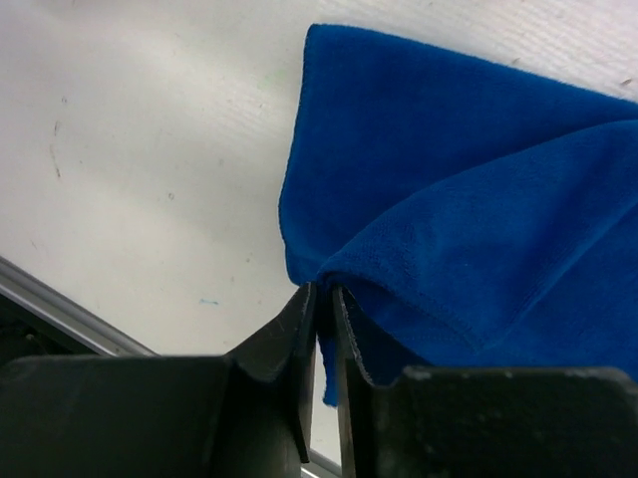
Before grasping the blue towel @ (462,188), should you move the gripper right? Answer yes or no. Yes.
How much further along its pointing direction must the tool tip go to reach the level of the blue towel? 4.7 cm.
